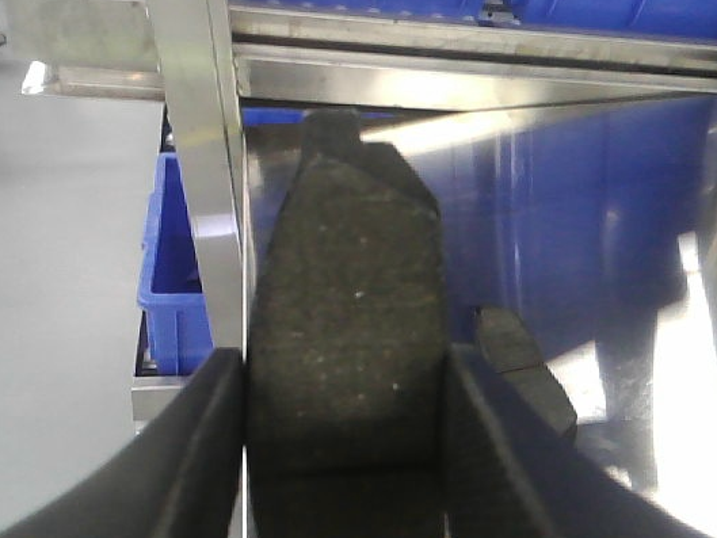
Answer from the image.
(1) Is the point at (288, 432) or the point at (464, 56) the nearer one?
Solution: the point at (288, 432)
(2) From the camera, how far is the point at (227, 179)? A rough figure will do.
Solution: 651 millimeters
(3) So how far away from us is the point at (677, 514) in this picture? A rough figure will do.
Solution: 357 millimeters
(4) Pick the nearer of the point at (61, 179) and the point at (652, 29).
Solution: the point at (652, 29)
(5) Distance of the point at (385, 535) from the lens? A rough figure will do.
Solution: 115 millimeters
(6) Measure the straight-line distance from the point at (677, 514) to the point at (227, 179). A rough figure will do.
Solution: 464 millimeters
